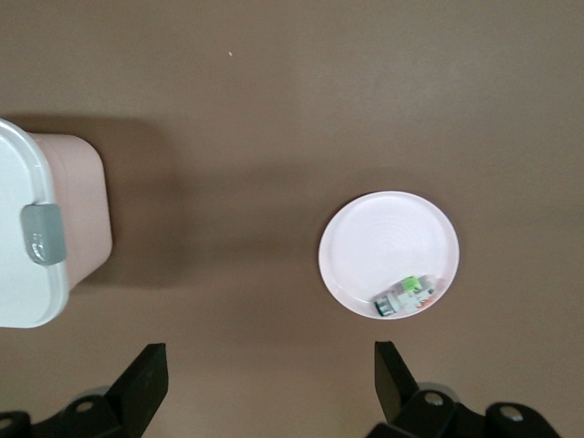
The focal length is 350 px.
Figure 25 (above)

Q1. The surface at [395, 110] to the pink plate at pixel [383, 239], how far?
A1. ~16.9 cm

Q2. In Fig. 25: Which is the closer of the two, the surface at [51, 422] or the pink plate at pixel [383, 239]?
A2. the surface at [51, 422]

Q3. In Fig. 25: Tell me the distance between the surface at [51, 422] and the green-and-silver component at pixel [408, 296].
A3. ~43.1 cm

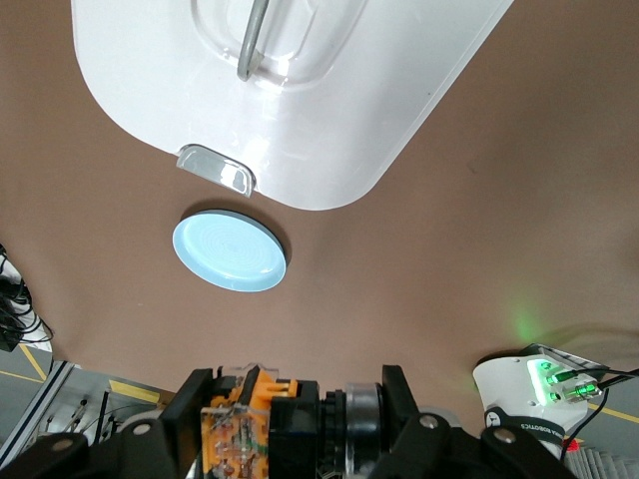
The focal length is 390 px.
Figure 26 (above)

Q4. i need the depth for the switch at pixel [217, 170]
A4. ~31.4 cm

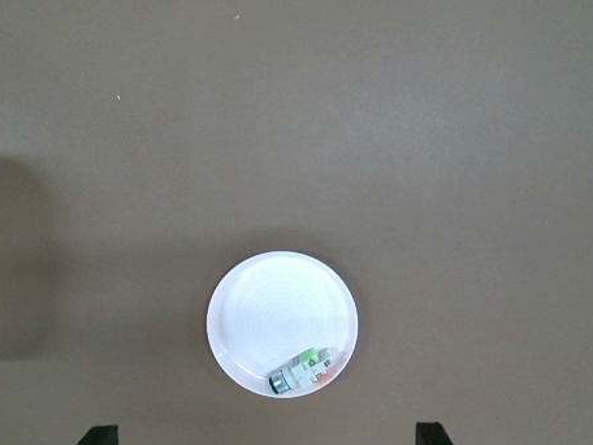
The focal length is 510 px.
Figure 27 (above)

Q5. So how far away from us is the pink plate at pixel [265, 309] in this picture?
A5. ~61.8 cm

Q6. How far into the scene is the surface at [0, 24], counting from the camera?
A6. ~59.9 cm

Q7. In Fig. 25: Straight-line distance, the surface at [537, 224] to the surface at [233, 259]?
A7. ~41.7 cm

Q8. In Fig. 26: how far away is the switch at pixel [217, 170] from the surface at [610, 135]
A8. ~40.2 cm

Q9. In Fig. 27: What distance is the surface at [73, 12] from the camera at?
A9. ~59.6 cm

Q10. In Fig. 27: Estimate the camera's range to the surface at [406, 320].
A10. ~62.0 cm

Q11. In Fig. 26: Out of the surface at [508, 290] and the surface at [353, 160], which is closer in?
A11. the surface at [353, 160]

